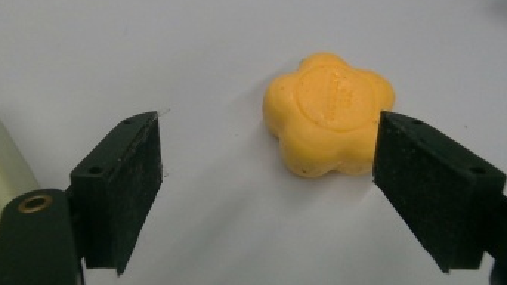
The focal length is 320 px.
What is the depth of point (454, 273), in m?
0.142
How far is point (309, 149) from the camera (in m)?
0.142
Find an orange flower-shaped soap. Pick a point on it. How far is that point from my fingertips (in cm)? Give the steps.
Where the fingertips would meet: at (261, 135), depth ≈ 11.4 cm
Orange flower-shaped soap: at (325, 101), depth ≈ 15.0 cm
Ahead = object depth - fingertip depth = 15.0 - 11.4 = 3.6 cm
Right of the fingertips ≈ 3.3 cm
Down from the fingertips ≈ -1.3 cm
Distance = √(ahead² + right² + down²) = √(3.6² + 3.3² + (-1.3)²) = 5.1 cm
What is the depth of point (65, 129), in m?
0.184
